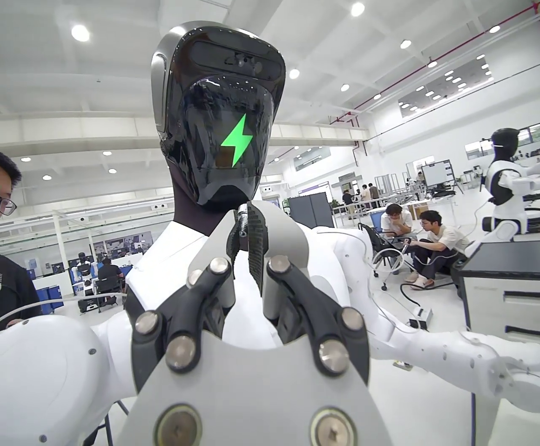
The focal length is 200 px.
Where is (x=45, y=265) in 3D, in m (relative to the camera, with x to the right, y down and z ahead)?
(-5.684, 1.283, 5.121)

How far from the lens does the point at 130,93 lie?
145.18 inches

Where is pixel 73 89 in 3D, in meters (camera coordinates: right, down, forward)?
(-3.148, -2.169, 3.219)

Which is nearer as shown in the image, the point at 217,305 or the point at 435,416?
the point at 217,305

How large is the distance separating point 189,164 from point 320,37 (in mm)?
4973

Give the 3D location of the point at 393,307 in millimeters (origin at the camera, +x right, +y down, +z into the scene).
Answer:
(1306, 886, 1890)

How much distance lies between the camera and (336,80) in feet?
15.864

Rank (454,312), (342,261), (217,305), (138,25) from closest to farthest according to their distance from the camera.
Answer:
(217,305) < (342,261) < (454,312) < (138,25)

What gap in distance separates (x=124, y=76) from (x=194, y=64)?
4506mm

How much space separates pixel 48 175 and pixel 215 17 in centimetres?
537.5

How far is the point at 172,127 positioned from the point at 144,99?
4.803 m

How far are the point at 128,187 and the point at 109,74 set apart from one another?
3107 millimetres

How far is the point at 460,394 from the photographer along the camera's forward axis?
88.4cm

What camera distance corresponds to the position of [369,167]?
243.07 inches

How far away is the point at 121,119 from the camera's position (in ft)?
12.727

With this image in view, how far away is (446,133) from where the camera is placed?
4.305 meters

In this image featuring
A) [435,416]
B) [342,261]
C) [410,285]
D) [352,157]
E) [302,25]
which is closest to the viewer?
[342,261]

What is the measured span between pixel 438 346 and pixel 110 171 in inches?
267.66

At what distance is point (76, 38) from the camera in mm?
2533

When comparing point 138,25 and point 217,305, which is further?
point 138,25

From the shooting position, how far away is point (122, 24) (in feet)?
8.520

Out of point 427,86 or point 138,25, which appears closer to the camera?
point 138,25

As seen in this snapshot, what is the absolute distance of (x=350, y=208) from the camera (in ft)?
16.593
